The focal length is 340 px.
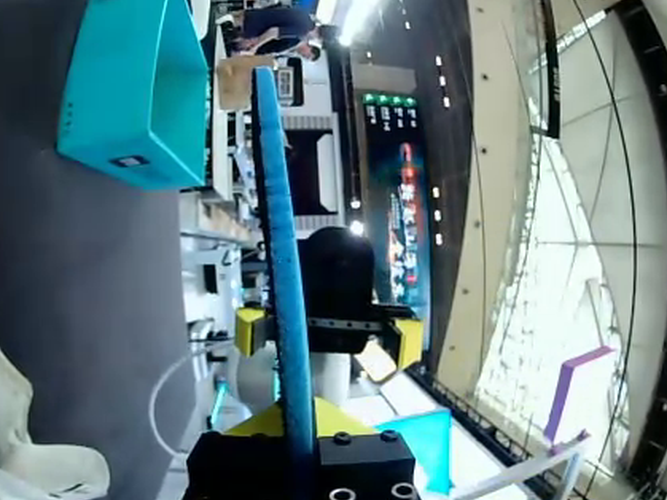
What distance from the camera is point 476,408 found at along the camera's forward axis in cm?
538.4

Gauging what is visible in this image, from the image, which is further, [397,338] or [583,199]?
[583,199]

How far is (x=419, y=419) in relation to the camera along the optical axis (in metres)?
1.386

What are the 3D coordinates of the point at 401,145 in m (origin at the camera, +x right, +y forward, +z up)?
(1.452, 6.746, 2.187)

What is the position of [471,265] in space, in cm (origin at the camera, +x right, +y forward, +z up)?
(261.4, 597.3, -25.5)

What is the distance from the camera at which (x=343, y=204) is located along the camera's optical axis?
6758mm

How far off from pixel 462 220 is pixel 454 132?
174.0 cm

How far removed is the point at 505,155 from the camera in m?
5.434

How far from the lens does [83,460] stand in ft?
0.407

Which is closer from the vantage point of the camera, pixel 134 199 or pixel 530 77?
pixel 134 199

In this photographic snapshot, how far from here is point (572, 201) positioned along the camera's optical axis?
14.372 ft

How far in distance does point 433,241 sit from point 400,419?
5.949m

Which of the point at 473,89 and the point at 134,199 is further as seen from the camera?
the point at 473,89

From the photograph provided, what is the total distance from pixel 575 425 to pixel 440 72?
6.597 metres

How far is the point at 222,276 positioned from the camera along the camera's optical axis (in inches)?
90.97

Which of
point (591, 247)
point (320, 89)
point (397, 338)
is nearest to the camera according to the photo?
point (397, 338)

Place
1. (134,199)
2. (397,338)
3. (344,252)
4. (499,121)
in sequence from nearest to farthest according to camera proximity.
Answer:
(397,338) < (344,252) < (134,199) < (499,121)

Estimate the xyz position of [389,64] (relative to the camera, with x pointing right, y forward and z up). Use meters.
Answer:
(1.276, 6.503, 4.049)

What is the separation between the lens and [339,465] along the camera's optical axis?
5.9 cm

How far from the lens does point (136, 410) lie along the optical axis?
1.645 ft

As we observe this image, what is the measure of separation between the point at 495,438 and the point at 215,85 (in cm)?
603.4

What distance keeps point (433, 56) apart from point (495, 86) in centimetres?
171.2

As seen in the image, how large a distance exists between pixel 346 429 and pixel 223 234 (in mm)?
3685
